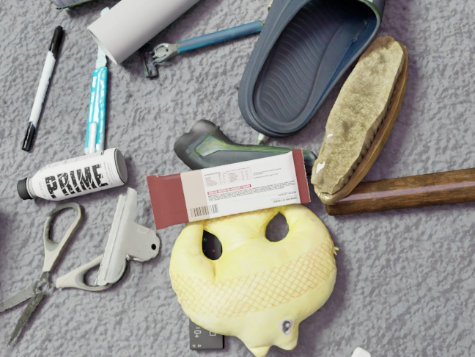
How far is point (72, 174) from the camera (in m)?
0.708
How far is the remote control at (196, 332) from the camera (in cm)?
69.9
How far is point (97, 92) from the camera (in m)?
0.755
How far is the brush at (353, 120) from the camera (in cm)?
68.7
